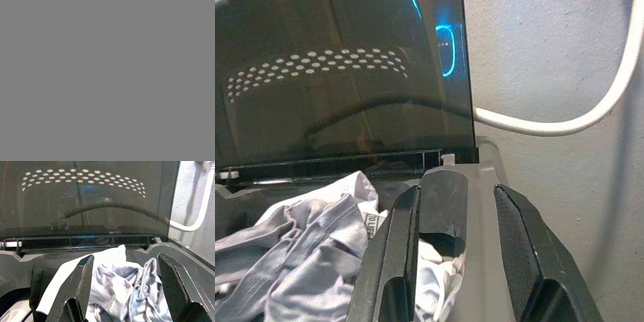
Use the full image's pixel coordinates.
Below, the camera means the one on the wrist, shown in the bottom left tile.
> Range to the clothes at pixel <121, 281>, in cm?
About 22.0 centimetres from the camera.
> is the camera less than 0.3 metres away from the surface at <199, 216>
No.
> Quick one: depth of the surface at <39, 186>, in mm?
Maybe 286 millimetres.
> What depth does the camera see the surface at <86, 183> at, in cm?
It's about 30.8 centimetres away.
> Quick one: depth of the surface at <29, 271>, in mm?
Close to 309 millimetres.
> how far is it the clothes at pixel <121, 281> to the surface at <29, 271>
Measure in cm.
~22.0 centimetres
